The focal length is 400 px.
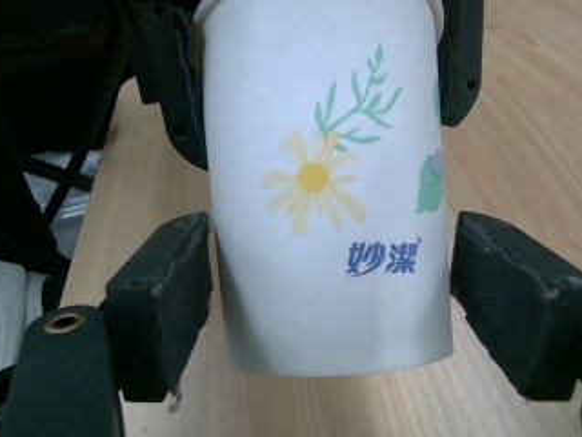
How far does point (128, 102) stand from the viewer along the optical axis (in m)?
0.408

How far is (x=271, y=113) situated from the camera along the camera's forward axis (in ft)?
0.286

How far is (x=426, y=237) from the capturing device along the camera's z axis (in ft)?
0.293

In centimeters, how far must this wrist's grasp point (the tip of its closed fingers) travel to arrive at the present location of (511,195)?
18.5

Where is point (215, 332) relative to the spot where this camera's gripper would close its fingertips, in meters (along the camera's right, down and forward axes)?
(-0.052, 0.056, 0.105)

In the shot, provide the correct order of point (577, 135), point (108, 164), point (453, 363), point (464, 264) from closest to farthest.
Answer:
point (464, 264) → point (453, 363) → point (577, 135) → point (108, 164)

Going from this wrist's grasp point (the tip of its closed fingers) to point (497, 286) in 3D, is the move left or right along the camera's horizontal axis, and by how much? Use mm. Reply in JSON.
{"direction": "right", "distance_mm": 29}

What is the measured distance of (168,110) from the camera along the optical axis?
98 millimetres

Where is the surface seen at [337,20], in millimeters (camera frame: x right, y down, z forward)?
(10, -43, 85)

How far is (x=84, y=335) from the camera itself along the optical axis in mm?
63

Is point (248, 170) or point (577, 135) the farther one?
point (577, 135)

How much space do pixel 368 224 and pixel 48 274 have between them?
38.2 cm

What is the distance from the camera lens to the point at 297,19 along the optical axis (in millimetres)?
85

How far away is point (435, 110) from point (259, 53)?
0.043 metres

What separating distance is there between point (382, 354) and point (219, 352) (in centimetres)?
14.3

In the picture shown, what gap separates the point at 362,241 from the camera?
0.089 meters

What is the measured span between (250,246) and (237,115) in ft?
0.098

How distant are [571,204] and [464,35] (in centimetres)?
18.2

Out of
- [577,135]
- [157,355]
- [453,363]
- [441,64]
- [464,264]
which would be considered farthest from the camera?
[577,135]

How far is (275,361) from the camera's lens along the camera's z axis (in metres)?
0.091

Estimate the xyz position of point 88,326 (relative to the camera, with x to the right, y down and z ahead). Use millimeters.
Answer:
(-33, 18, 65)

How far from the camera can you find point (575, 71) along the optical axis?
0.317m

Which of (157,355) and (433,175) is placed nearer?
(157,355)

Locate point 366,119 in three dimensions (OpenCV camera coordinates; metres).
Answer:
(0.017, -0.022, 0.087)

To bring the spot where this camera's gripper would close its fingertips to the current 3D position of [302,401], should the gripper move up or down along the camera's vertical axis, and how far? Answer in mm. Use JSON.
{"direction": "down", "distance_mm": 79}

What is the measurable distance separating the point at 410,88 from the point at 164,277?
0.066 metres
